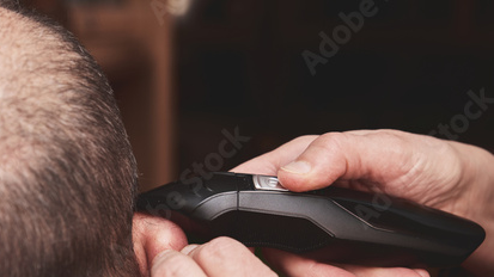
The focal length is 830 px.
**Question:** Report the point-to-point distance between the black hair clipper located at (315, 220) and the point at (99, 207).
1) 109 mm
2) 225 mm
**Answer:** 1)

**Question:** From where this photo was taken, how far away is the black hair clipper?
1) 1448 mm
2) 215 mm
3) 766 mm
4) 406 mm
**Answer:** 4)

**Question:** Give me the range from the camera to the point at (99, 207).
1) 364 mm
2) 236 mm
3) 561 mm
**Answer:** 1)

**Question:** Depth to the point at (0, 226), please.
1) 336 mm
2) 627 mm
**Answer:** 1)

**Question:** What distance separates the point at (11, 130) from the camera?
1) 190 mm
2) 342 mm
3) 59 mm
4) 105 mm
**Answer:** 2)

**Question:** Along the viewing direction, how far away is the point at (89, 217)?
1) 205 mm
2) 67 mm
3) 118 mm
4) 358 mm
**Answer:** 4)

